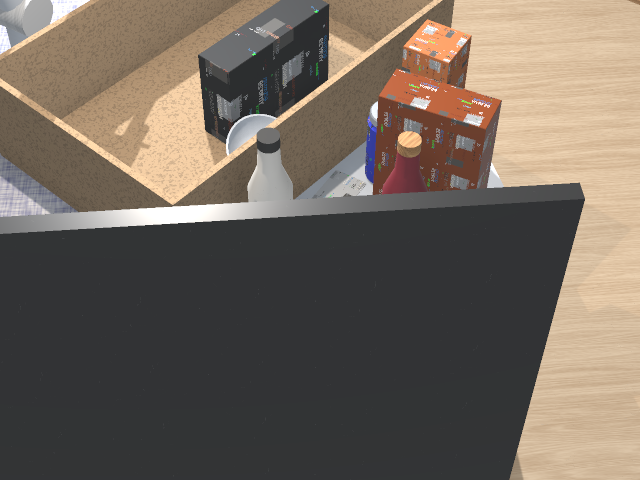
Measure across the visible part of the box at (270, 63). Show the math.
True span ≈ 23.8 cm
Edges: (203, 109), (328, 25)
Span in pixels = sqrt((328 - 203)^2 + (109 - 25)^2) = 151 px
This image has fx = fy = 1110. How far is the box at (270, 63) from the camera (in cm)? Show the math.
Depth = focal length * true span / span in pixels = 1110 * 23.8 / 151 = 175.0 cm
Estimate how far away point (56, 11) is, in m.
1.939
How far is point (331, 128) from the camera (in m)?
1.618
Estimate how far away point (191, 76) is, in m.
1.818
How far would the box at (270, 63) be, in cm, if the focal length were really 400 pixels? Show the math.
Depth = focal length * true span / span in pixels = 400 * 23.8 / 151 = 63.0 cm
